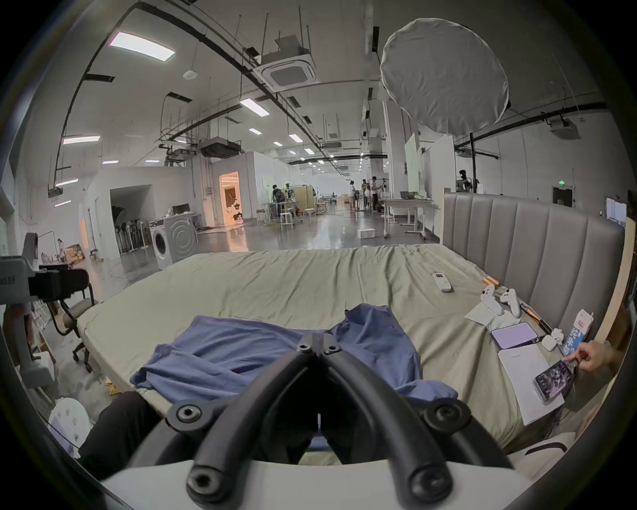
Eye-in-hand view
Prompt: Could you estimate how far the surface at column 308, row 173 is from the camera? Answer in a sentence.
Response: From the lens, the surface at column 308, row 173 is about 758 centimeters away.

Prompt: Distance between the surface at column 308, row 173 and the surface at column 203, row 298 please
Answer in a sentence.
Response: The distance from the surface at column 308, row 173 to the surface at column 203, row 298 is 784 centimeters.

Prompt: Find which of the surface at column 281, row 128 and the surface at column 405, row 235 lies farther from the camera. Answer in a sentence.
Response: Between the surface at column 281, row 128 and the surface at column 405, row 235, the greater distance from the camera belongs to the surface at column 281, row 128.

Prompt: Estimate how far from the lens the surface at column 361, row 223 is. Answer in a sentence.
Response: The distance between the lens and the surface at column 361, row 223 is 517 centimeters.

